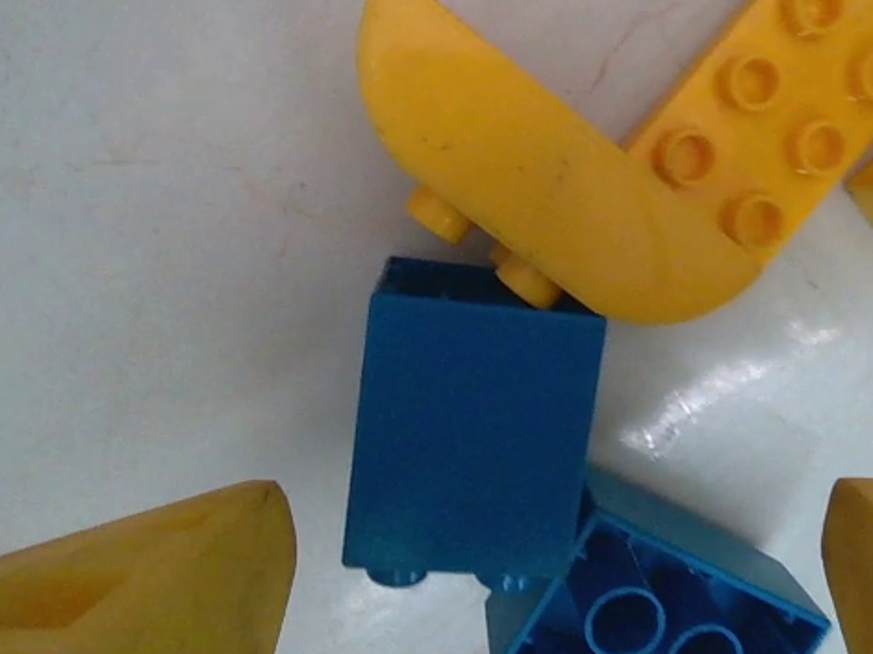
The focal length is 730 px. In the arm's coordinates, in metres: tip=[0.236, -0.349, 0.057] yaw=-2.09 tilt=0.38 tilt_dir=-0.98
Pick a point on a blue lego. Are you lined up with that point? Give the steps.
Blue lego: at (477, 382)
Going straight down, the gripper lands at: (549, 495)
Gap right in the picture ≈ -0.009 m
Gap up in the picture ≈ 0.016 m
Picture right, in the arm's axes = (cos(yaw), sin(yaw)) = (cos(-2.09), sin(-2.09)) = (-0.496, -0.868)
Picture up, in the arm's axes = (-sin(yaw), cos(yaw)) = (0.868, -0.496)
Move = gap right × picture right + gap up × picture up = -0.009 × (-0.496, -0.868) + 0.016 × (0.868, -0.496) = (0.018, 0.000) m
Target = tip + move = (0.236, -0.349) + (0.018, 0.000) = (0.254, -0.349) m
Length of the move = √(0.018² + 0.000²) = 0.018 m
Lined up (within 0.02 m)? 0.018 < 0.02, so yes
